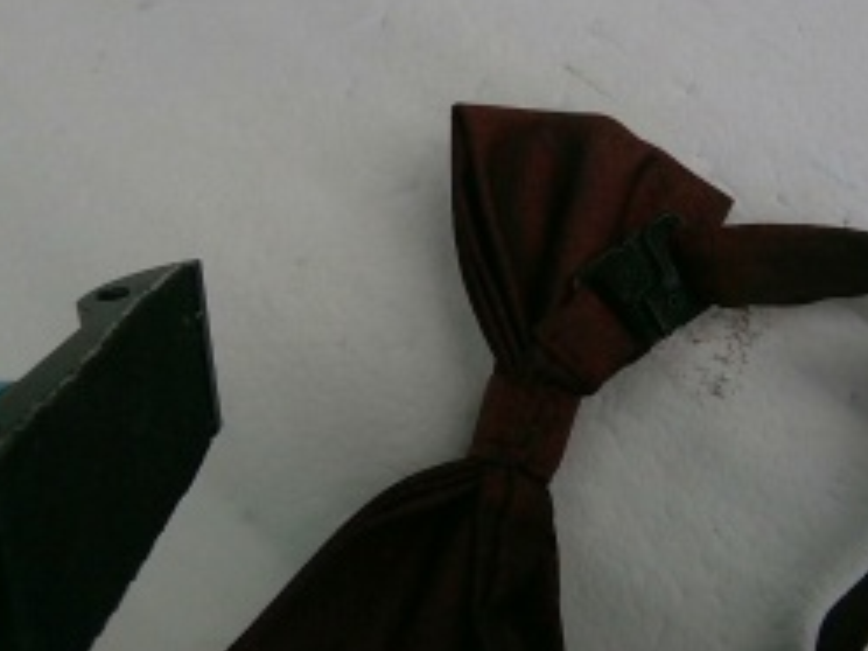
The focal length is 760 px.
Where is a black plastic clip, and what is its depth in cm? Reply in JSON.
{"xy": [628, 274], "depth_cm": 13.9}
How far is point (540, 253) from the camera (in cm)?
14.3
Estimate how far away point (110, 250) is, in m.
0.16
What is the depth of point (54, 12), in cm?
18.1
